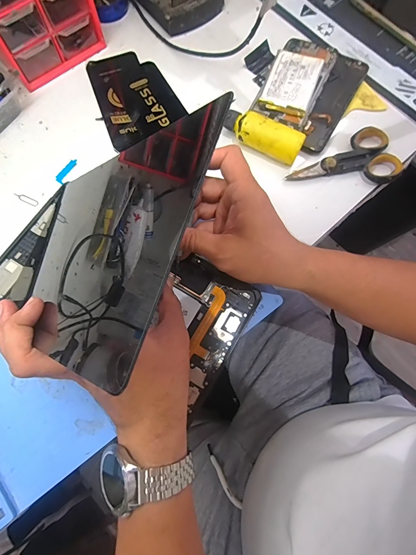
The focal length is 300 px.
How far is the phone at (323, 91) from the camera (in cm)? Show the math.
Edges: (356, 59), (303, 151)
Actual size across the line of sight: about 13.9 cm
Size in pixels = sqrt((356 - 303)^2 + (151 - 59)^2) = 106 px
Depth = focal length * actual size / size in pixels = 300 * 13.9 / 106 = 39.3 cm
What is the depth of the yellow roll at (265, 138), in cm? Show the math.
Edges: (235, 122), (299, 151)
Actual size across the line of sight: about 8.4 cm
Size in pixels = sqrt((299 - 235)^2 + (151 - 122)^2) = 70 px
Depth = focal length * actual size / size in pixels = 300 * 8.4 / 70 = 36.0 cm
